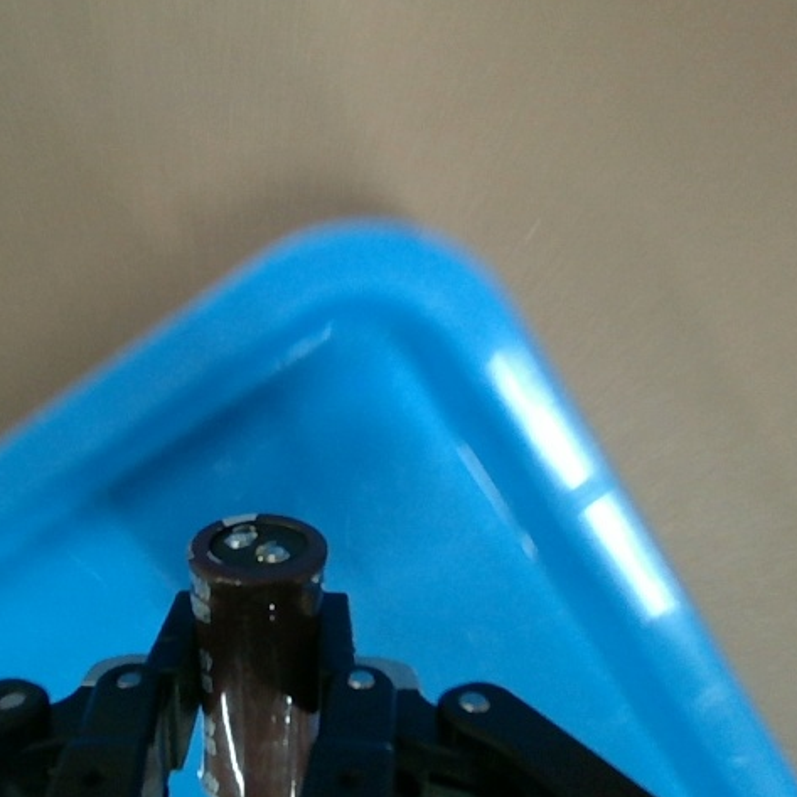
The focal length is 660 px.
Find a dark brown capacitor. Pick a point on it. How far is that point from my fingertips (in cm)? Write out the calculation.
Where the fingertips would meet: pixel (260, 653), depth ~ 16.4 cm
Dark brown capacitor: pixel (256, 563), depth ~ 13.1 cm
Forward = object depth - fingertip depth = 13.1 - 16.4 = -3.3 cm
Right of the fingertips ~ 0.1 cm
Down from the fingertips ~ -3.1 cm
Distance = sqrt(forward**2 + right**2 + down**2) = sqrt((-3.3)**2 + 0.1**2 + (-3.1)**2) = 4.5 cm
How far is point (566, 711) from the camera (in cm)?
18.7
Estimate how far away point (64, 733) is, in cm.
10.9
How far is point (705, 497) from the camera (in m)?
0.17
